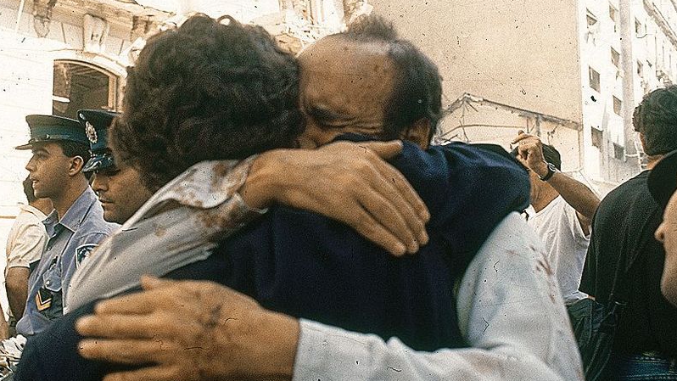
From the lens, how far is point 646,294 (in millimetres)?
2351

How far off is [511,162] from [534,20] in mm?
20128

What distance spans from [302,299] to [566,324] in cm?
49

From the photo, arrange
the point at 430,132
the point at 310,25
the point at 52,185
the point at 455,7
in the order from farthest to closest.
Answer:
the point at 455,7 → the point at 310,25 → the point at 52,185 → the point at 430,132

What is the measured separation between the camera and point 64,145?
3813 millimetres

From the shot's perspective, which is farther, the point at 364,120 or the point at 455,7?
the point at 455,7

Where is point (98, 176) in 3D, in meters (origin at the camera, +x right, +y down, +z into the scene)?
(-1.13, -0.07, 3.24)

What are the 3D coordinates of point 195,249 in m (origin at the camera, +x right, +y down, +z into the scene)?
(-0.24, 0.10, 1.19)

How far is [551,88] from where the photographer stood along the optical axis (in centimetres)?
2037

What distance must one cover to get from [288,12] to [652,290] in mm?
8607

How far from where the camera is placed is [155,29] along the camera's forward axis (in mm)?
9735

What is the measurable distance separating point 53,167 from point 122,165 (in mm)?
2600

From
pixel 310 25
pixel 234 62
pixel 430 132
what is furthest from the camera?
pixel 310 25

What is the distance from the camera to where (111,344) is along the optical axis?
3.28 feet

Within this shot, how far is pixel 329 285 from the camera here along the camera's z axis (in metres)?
1.13

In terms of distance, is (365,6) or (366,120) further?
(365,6)

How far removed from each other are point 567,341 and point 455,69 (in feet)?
69.5

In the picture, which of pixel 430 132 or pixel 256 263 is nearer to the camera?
pixel 256 263

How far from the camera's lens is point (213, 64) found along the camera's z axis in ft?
3.99

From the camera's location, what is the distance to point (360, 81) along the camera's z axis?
1.33 m

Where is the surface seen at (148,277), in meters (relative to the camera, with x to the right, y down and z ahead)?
(-0.29, 0.13, 1.05)

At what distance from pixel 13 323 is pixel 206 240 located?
406 centimetres

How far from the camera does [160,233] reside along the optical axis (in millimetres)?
1179
